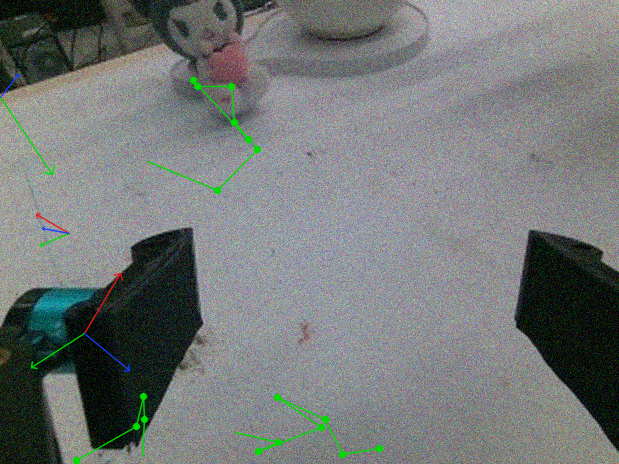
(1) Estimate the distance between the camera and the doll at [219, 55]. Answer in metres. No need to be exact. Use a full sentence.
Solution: The distance between the lens and the doll at [219, 55] is 0.29 metres.
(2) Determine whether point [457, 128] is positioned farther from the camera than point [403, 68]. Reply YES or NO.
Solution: NO
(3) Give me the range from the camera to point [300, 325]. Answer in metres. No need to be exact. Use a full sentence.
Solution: The z-distance from the camera to point [300, 325] is 0.20 metres.
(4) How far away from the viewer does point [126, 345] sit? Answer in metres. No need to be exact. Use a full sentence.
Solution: The depth of point [126, 345] is 0.07 metres.
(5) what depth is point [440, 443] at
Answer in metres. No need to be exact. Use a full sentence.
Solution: The distance between the lens and point [440, 443] is 0.16 metres.
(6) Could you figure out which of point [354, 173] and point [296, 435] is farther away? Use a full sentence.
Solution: Seen from the camera, of point [354, 173] and point [296, 435] the further one is point [354, 173].
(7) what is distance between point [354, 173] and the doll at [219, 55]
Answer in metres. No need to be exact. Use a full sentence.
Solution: The distance from point [354, 173] to the doll at [219, 55] is 0.13 metres.
